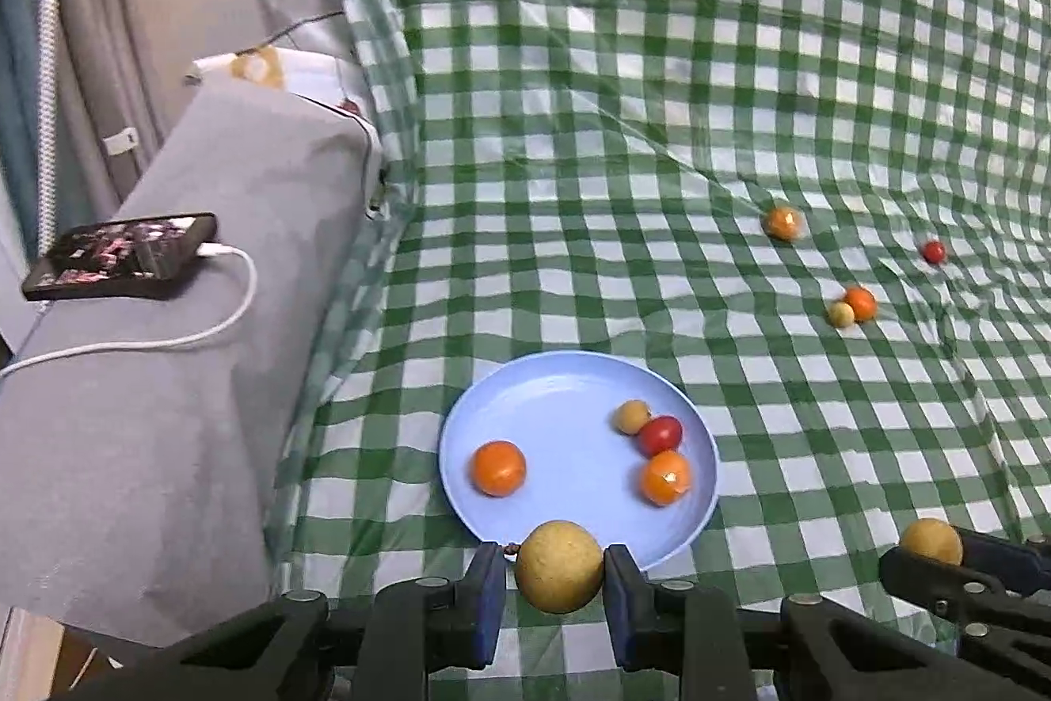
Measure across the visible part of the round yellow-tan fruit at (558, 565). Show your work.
True size ≈ 2.4 cm
Opposite edges: (558, 521), (558, 614)
Size in pixels = 614 - 521 = 93 px
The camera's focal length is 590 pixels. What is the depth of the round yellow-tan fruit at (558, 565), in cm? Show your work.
Depth = focal length · true size / size in pixels = 590 · 2.4 / 93 = 15.2 cm
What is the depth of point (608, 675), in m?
0.34
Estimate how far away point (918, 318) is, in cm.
57.0
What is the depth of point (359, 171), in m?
0.54
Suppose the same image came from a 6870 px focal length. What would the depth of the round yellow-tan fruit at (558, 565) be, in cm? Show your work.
Depth = focal length · true size / size in pixels = 6870 · 2.4 / 93 = 177.3 cm
